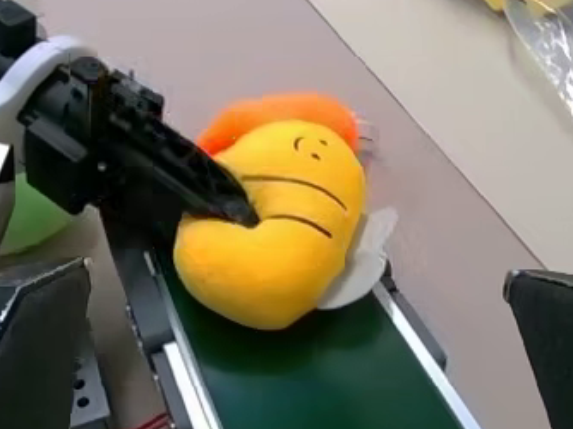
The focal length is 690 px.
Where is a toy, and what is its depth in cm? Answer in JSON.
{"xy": [314, 256], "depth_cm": 25.9}
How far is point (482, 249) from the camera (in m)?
0.390
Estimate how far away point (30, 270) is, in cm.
8.8
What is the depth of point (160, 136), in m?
0.274
